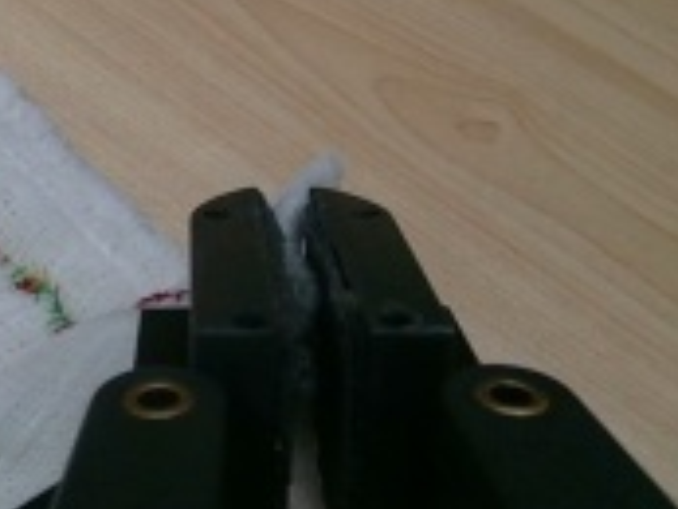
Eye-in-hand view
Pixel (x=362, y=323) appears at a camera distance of 3.1 inches.
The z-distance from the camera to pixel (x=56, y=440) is 4.7 inches.
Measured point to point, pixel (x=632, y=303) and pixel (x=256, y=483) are 4.6 inches apart.
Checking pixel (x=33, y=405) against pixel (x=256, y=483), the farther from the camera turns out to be pixel (x=33, y=405).
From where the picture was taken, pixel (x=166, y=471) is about 2.4 inches away.
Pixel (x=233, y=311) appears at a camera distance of 3.1 inches.
